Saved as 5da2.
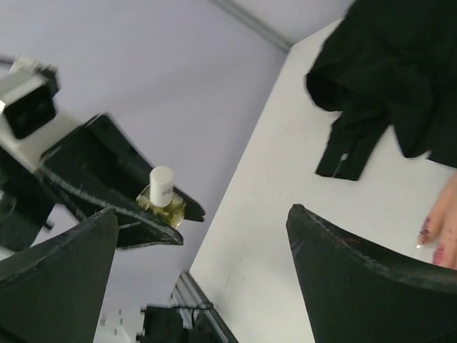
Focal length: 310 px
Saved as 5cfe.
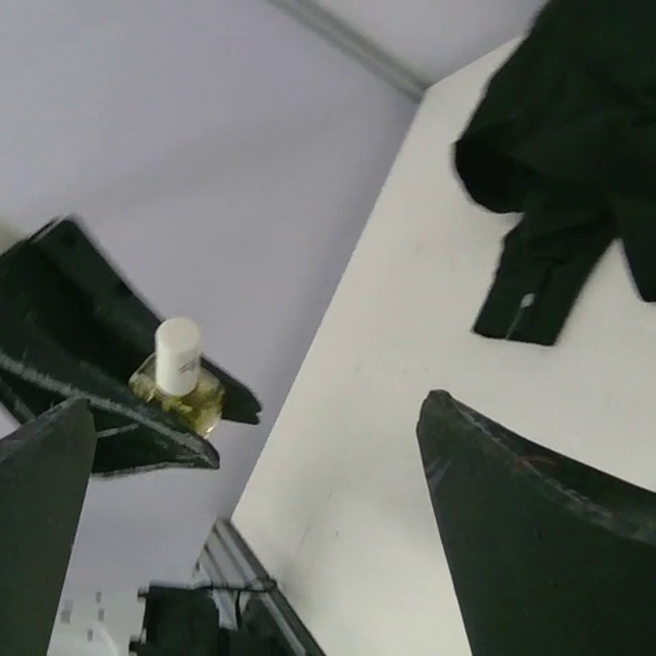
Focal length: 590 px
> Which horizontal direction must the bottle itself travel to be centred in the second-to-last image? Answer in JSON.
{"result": "right"}
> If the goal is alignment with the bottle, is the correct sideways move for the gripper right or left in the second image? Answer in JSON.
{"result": "left"}
